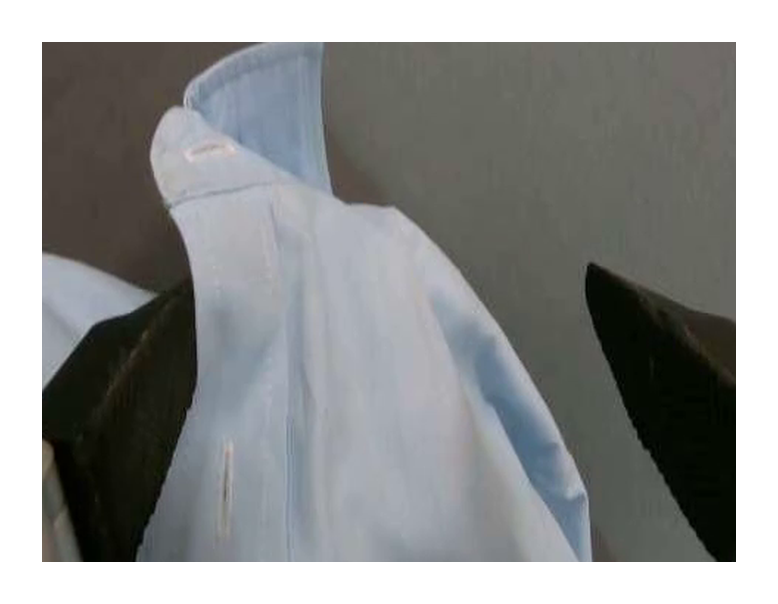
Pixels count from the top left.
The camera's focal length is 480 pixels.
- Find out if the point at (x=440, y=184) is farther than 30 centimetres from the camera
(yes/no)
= Yes.
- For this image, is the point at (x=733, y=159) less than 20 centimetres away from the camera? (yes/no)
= No.
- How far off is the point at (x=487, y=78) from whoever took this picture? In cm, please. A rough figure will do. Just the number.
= 35
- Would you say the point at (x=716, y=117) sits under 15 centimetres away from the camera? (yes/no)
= No.
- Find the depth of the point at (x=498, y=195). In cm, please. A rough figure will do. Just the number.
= 37
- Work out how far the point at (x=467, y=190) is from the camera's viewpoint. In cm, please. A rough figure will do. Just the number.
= 38
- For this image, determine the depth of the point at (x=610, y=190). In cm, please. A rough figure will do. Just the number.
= 35
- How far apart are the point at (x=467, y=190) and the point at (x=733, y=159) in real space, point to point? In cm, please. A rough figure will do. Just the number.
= 17
